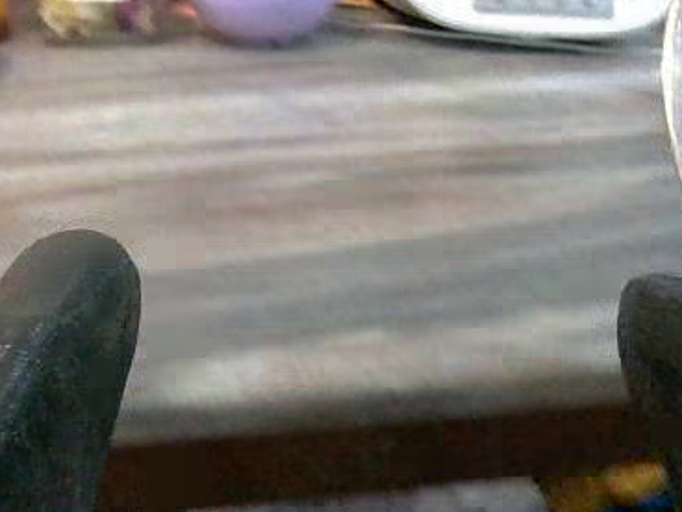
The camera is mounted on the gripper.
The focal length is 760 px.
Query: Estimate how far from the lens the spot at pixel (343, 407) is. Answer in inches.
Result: Measured from the camera, the spot at pixel (343, 407) is 10.2 inches away.
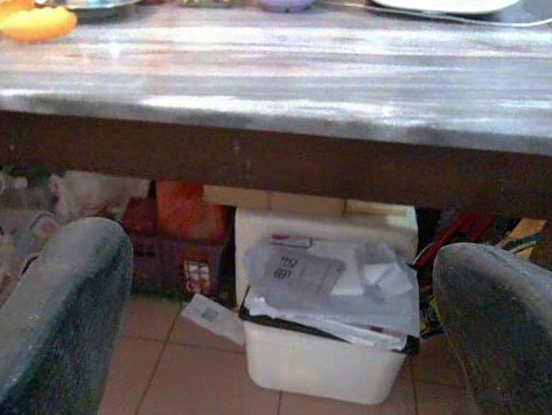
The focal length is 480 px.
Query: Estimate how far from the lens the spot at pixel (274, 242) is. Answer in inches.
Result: Measured from the camera, the spot at pixel (274, 242) is 38.2 inches away.
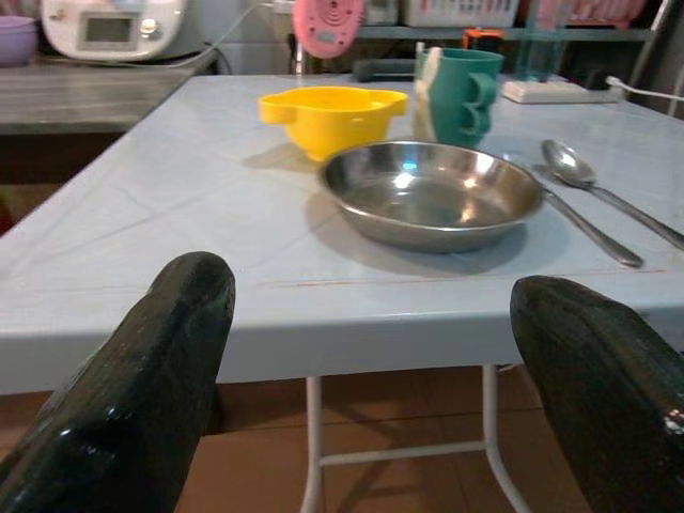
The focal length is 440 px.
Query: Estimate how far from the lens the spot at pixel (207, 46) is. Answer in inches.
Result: Measured from the camera, the spot at pixel (207, 46) is 44.0 inches away.
